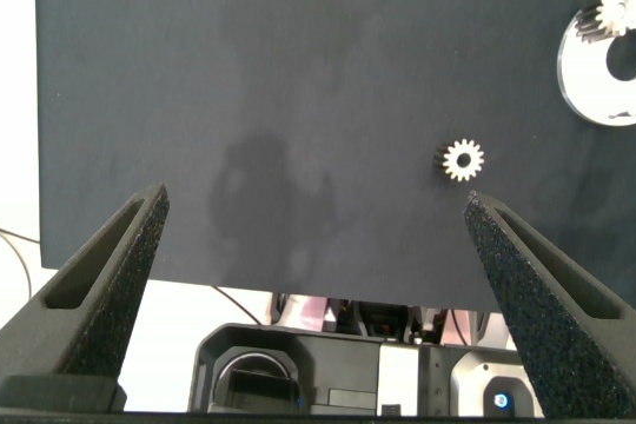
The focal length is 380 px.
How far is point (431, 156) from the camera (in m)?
0.408
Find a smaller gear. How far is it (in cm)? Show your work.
Location: (458, 158)
Edges: (446, 144), (476, 174)
Apparent span = √((476 - 446)² + (174 - 144)²) = 42 px
Physical span ≈ 4.5 cm
Depth = focal length × physical span / apparent span = 380 × 4.5 / 42 = 40.7 cm
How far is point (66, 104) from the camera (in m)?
0.381
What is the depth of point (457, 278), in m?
0.439
